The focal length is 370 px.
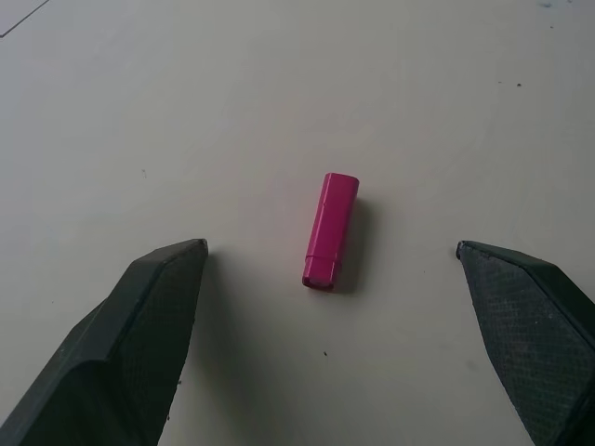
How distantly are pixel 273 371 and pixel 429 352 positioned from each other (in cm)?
3.9

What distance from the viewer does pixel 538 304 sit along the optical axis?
0.068 m

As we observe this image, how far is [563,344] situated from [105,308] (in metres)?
0.079

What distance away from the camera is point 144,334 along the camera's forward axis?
2.51 inches

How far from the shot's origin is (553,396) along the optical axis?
6.3 cm

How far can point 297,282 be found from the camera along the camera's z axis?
0.324 ft

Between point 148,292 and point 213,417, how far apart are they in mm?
38

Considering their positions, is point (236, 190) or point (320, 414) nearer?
point (320, 414)

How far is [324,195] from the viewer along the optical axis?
0.098 metres

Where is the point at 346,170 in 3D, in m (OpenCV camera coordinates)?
(0.015, -0.017, 0.112)

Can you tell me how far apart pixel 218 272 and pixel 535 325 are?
0.074 metres

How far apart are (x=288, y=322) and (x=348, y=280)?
0.064ft

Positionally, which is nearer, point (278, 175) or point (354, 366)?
point (354, 366)

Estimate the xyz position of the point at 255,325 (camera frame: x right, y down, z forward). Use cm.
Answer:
(-1.1, 2.6, 9.4)

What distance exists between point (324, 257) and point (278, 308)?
0.060 ft

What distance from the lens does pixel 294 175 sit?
0.112 metres

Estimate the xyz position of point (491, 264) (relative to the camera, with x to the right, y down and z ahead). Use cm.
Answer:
(4.5, 0.9, 8.5)

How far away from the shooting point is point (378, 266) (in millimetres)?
101

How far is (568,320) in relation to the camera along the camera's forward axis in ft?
0.200

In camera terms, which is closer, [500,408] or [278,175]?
[500,408]

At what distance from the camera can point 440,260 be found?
0.334 feet
